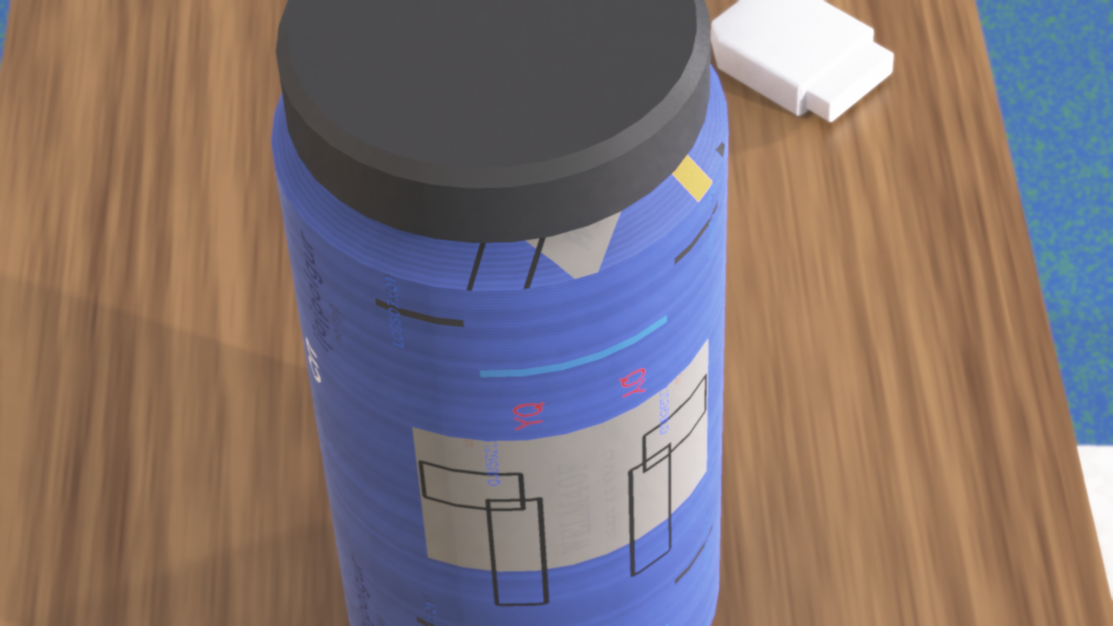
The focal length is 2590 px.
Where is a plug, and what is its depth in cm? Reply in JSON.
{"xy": [799, 54], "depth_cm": 56.4}
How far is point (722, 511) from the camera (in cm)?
49.3
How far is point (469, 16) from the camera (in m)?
0.376
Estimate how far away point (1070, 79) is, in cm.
204.2
